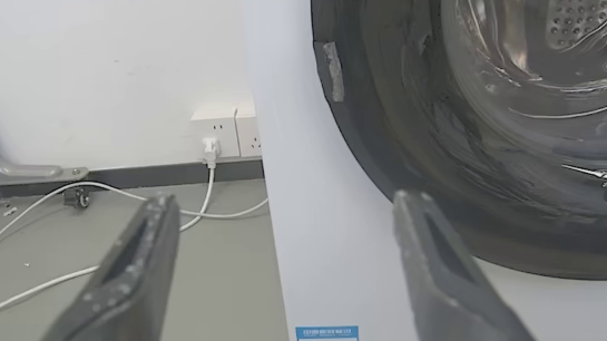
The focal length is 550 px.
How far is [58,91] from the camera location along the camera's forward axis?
1.157 meters

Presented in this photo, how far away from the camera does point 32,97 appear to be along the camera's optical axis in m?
1.161

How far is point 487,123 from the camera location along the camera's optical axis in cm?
45.9

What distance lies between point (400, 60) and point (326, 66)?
5.8 cm

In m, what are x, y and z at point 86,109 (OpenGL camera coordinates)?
(-0.472, 0.132, -1.179)

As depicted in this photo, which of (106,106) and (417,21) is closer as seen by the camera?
(417,21)

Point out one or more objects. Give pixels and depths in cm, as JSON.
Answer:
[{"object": "wall socket", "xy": [225, 135], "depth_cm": 119.6}]

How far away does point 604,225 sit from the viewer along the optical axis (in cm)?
47.8

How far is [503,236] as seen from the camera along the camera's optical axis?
0.488 m

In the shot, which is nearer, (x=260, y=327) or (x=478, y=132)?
(x=478, y=132)

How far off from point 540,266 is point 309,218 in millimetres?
217

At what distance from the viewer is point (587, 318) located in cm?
59.0

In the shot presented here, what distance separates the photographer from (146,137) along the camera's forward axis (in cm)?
121.9

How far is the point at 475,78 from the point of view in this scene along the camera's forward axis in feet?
1.496

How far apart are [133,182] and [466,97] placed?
0.988 m

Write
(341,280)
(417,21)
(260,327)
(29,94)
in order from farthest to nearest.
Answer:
(29,94) → (260,327) → (341,280) → (417,21)

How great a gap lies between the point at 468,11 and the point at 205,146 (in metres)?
0.859

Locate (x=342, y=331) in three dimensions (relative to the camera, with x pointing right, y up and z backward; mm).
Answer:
(43, -179, -608)
